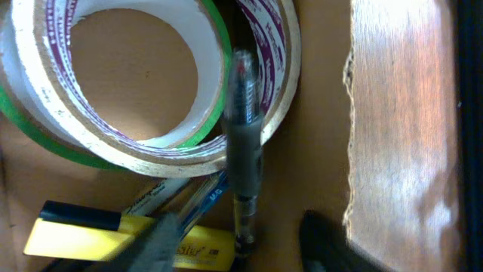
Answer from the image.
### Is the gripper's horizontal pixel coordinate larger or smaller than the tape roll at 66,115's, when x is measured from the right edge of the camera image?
smaller

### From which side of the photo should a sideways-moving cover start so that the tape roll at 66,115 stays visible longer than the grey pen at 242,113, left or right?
right

